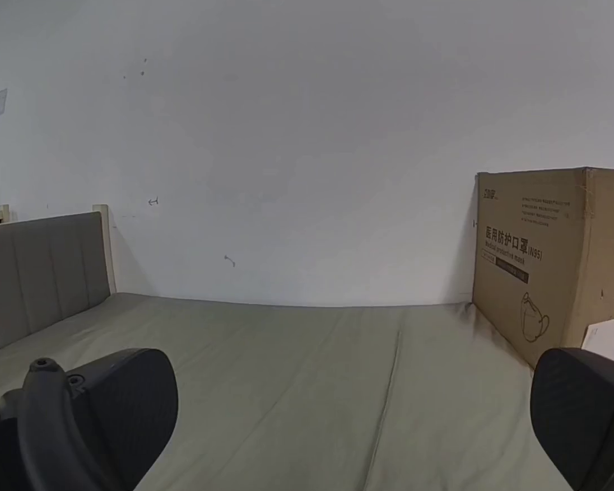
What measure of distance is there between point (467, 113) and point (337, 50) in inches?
21.25

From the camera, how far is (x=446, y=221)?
3.530 feet

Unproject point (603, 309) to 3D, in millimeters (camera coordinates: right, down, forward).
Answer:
(625, 166, 475)

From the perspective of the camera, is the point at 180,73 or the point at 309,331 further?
the point at 180,73

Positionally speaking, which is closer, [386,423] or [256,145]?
[386,423]

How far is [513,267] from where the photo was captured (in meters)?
0.776

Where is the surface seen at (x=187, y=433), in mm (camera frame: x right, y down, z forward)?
(-231, 353, 513)

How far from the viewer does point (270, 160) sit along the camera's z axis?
3.658 feet

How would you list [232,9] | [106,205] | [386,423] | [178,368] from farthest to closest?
[106,205] → [232,9] → [178,368] → [386,423]

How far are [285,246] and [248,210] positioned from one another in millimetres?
190

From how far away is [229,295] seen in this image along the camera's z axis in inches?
48.30

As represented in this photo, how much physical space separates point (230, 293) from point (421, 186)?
0.824 metres

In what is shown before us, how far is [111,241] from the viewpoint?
126.5cm

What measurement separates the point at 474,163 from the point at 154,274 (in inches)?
52.70

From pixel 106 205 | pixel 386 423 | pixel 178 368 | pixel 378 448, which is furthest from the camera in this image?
pixel 106 205

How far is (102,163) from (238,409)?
46.86 inches

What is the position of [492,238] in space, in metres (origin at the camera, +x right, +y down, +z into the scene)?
(0.605, -0.009, 0.927)

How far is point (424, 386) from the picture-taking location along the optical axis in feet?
2.098

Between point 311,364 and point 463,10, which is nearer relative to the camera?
point 311,364

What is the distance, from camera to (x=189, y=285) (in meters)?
1.244

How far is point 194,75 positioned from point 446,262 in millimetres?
1219

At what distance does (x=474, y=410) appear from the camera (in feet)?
1.739

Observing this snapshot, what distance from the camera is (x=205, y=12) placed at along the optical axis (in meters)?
1.038
